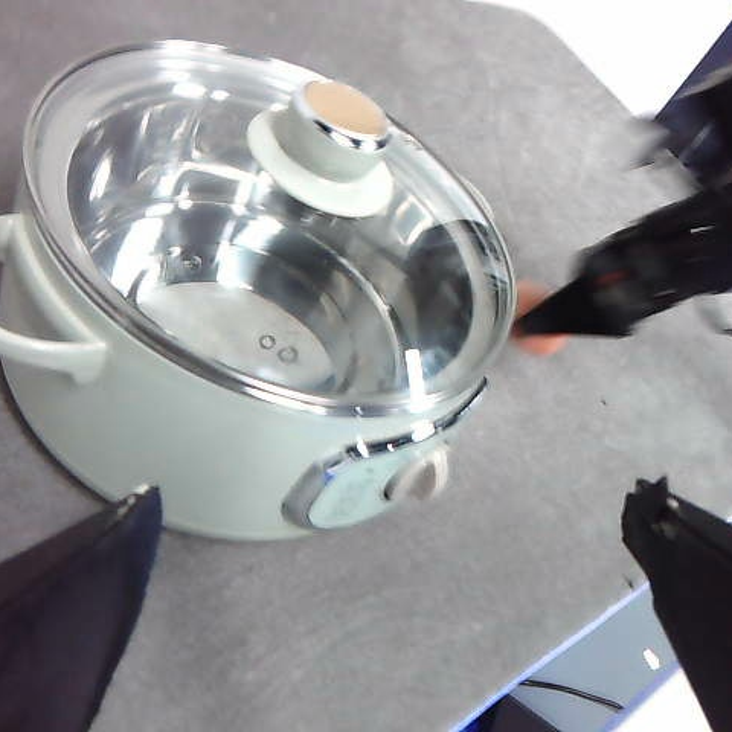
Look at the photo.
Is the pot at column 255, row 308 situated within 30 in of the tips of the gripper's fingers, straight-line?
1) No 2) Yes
2
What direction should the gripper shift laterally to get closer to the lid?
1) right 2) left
2
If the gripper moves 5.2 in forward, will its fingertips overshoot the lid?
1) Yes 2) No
2
